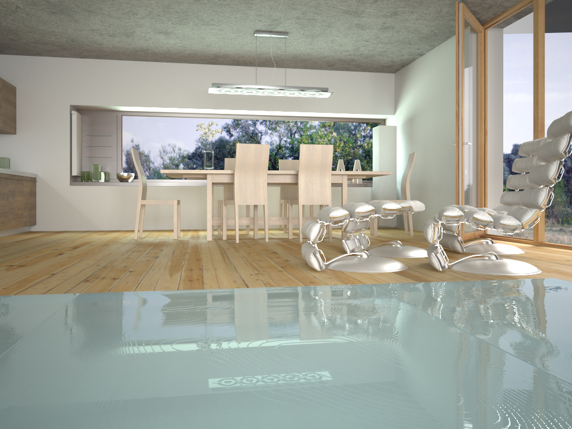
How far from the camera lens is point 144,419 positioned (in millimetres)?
1003

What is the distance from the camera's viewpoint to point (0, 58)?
6.85m

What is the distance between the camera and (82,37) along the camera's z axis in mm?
6137

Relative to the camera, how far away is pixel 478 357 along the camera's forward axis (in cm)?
140

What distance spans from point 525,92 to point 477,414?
19.2 m

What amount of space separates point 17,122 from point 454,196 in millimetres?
5959

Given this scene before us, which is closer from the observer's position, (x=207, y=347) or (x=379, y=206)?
(x=207, y=347)

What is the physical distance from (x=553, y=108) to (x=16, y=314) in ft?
15.1

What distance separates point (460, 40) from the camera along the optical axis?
16.3 feet

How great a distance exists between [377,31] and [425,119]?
1.53m

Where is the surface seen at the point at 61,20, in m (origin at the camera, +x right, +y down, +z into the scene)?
(-2.51, -2.01, 5.54)

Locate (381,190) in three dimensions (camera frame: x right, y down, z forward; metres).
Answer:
(1.42, -0.13, 7.39)

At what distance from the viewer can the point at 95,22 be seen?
5596 mm

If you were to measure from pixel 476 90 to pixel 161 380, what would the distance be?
5.15 meters

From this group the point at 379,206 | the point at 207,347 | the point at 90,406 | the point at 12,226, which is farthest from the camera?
the point at 12,226

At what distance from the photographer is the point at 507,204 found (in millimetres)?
4443

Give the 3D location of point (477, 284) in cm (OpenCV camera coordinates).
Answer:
(101, 44, 260)

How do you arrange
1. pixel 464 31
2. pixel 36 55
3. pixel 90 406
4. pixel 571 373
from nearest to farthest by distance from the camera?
pixel 90 406 < pixel 571 373 < pixel 464 31 < pixel 36 55

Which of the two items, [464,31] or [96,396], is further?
[464,31]

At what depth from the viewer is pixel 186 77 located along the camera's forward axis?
7.30m

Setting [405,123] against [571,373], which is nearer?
[571,373]

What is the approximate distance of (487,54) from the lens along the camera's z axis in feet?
18.8

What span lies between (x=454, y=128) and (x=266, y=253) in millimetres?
3238
